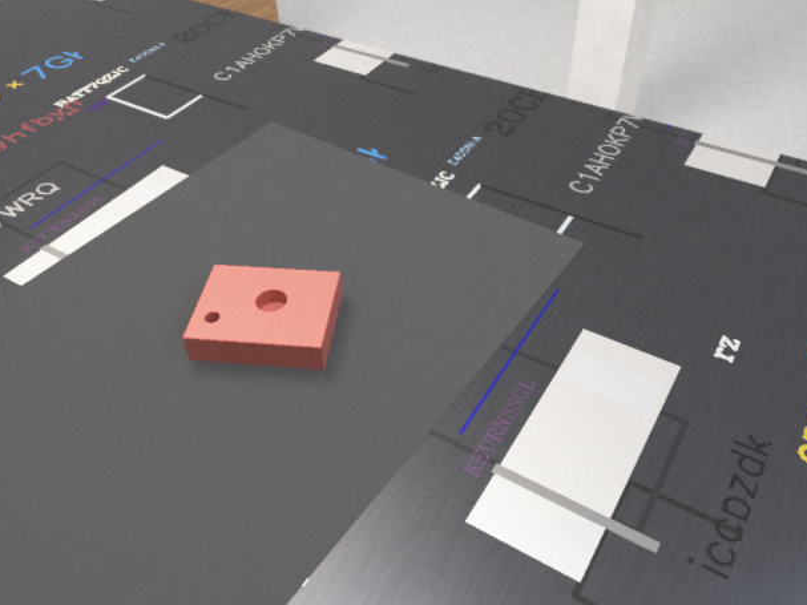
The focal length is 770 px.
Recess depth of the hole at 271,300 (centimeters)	1.1
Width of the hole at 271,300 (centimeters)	1.9
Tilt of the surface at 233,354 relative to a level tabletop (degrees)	90
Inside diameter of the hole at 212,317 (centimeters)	0.9
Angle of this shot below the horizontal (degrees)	44
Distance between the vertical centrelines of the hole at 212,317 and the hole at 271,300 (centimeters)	3.6
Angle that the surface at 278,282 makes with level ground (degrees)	1
